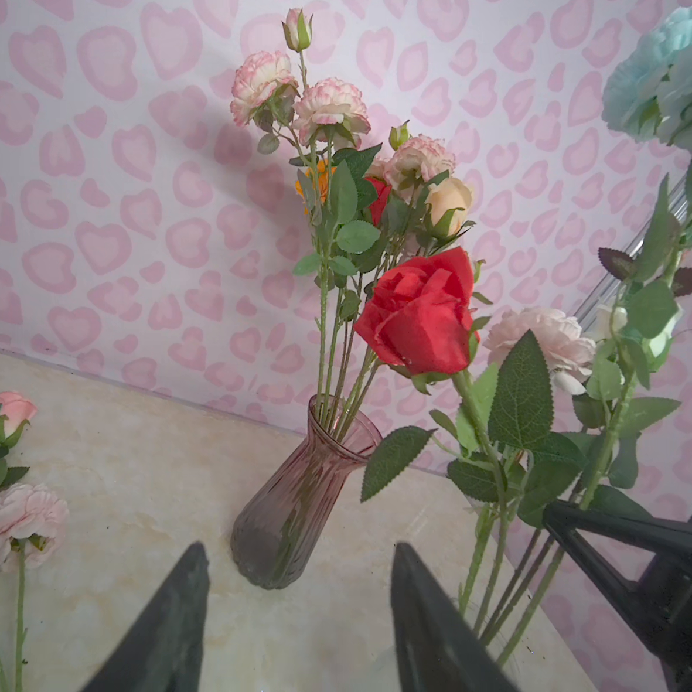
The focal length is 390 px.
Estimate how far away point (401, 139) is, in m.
0.529
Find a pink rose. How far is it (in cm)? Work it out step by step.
Pixel: (24, 514)
Edges: (16, 483), (30, 568)
Span in pixels = sqrt((30 - 16)^2 + (568 - 483)^2) = 86 px
Physical span ≈ 7.5 cm
Distance from the camera = focal length * physical span / span in pixels = 390 * 7.5 / 86 = 34.0 cm
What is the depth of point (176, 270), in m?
0.609
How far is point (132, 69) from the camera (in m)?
0.486
